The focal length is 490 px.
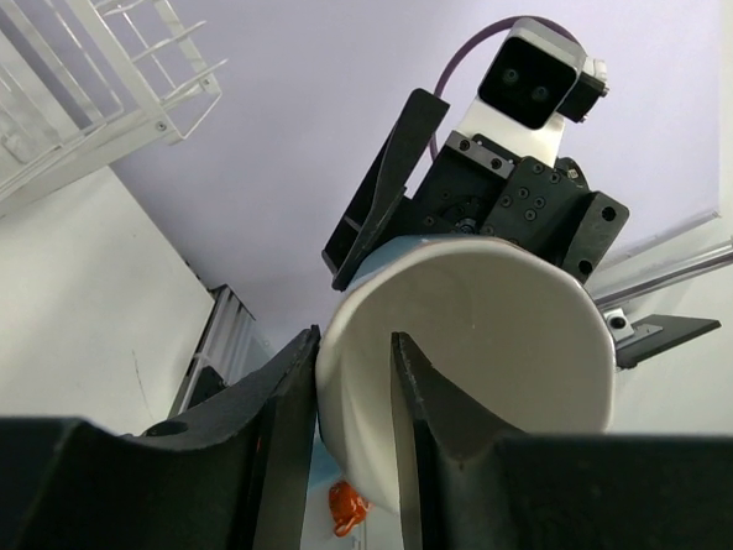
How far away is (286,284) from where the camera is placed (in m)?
0.866

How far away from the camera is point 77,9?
330 mm

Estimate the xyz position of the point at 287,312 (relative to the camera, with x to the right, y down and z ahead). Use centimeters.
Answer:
(-14.7, 6.9, 90.1)

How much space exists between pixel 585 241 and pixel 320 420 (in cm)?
16.7

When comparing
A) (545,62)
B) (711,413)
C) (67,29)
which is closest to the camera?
(545,62)

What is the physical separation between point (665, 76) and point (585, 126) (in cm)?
13.0

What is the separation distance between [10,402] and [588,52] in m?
0.808

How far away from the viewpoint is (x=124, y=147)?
38.2 cm

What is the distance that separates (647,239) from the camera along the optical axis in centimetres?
87.9

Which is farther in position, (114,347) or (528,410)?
(114,347)

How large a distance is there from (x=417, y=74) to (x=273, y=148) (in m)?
0.234

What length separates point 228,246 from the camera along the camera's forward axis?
81.3 centimetres

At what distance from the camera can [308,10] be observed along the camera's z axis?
0.628 meters

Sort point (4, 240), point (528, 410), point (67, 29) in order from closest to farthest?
point (528, 410)
point (4, 240)
point (67, 29)

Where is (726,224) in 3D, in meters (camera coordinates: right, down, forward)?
(0.668, -0.094, 0.880)

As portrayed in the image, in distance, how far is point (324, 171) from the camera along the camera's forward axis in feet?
2.467

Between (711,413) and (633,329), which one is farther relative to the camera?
(711,413)

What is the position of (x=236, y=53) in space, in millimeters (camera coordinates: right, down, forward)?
(-174, -296, 651)

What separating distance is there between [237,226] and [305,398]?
0.716 metres

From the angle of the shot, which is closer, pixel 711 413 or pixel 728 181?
pixel 728 181

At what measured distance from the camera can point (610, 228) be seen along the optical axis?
23.8 cm

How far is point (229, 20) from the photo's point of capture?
2.063ft

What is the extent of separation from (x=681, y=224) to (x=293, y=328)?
0.742m
